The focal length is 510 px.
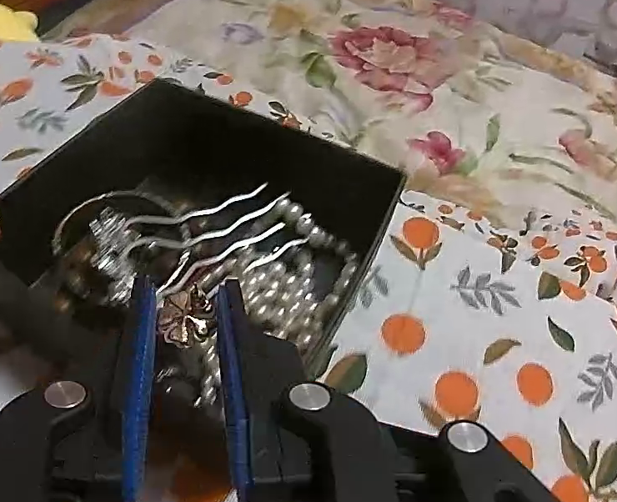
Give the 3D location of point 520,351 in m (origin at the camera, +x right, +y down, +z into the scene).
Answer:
(0.103, 0.050, 0.229)

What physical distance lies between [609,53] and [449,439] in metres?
2.069

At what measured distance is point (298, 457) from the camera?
0.075 meters

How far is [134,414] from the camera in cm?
7.8

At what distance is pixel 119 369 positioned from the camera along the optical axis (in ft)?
0.281

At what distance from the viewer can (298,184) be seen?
0.754 feet

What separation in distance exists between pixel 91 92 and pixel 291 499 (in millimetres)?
308

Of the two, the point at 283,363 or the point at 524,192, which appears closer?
the point at 283,363

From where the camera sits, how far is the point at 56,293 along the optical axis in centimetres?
20.3

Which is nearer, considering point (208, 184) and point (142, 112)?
point (142, 112)

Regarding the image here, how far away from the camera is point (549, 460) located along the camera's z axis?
0.194m

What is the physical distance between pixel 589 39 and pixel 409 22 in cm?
104.2

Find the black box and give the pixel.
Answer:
(364,229)

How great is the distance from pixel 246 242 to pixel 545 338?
0.509ft

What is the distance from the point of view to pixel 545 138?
87.2 centimetres

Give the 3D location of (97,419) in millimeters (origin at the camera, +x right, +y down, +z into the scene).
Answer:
(-32, 28, 75)

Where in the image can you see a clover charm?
(183, 317)

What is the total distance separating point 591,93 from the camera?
1.015 metres

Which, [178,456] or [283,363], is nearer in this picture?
[283,363]
